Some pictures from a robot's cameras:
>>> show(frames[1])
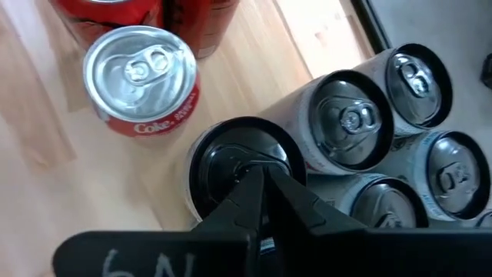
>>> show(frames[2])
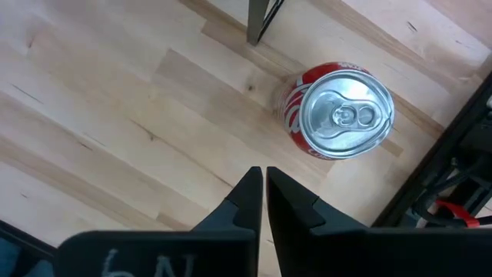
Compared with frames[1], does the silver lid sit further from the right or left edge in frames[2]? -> left
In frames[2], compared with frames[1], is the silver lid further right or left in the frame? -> right
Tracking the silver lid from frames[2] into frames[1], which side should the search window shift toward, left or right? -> left
